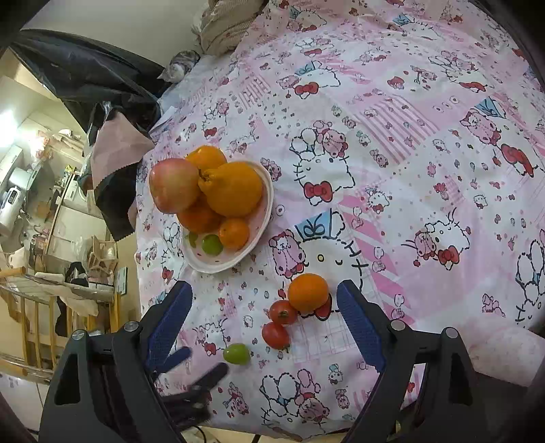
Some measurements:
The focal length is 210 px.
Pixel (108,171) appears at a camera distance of 49.8 centimetres.
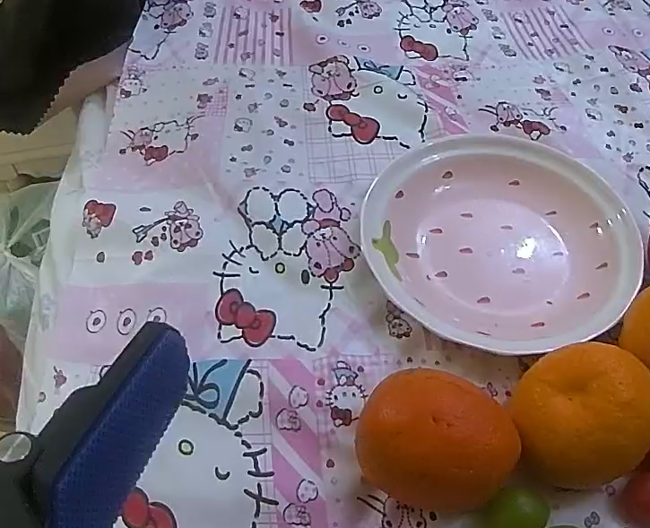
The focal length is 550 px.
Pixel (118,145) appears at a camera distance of 46.3 centimetres.
